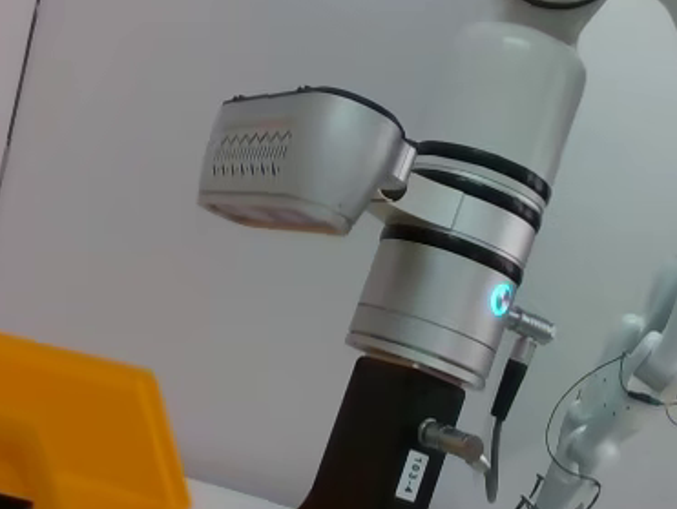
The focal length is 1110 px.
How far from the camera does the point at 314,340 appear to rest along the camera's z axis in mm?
837

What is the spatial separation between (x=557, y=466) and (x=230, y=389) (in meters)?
1.178

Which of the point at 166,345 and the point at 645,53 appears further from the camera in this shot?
the point at 645,53

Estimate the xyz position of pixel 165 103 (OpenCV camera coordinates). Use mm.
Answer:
(-130, -114, 841)

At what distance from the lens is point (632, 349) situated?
197.6 centimetres

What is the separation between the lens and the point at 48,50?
846 millimetres

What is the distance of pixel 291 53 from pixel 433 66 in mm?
106

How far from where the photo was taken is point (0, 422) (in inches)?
16.81

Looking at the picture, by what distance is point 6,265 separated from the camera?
85.9cm

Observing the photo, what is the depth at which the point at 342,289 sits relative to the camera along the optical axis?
83.3 centimetres

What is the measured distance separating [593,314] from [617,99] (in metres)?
0.454

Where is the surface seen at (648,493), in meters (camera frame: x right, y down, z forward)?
(0.652, 0.503, 2.326)

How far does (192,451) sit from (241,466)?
0.039 m

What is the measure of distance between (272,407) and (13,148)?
27.7 centimetres

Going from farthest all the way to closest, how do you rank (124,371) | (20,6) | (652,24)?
(652,24) > (20,6) > (124,371)

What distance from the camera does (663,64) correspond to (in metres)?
2.288

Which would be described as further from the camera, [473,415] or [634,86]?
[634,86]

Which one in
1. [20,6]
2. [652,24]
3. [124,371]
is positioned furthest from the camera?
[652,24]

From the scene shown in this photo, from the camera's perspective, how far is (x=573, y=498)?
6.142 feet

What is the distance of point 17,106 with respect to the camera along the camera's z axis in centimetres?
85.0

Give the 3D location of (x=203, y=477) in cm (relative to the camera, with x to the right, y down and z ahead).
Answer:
(-10.2, 16.9, 84.8)

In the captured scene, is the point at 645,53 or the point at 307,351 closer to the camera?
the point at 307,351

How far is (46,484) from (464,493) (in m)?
0.468
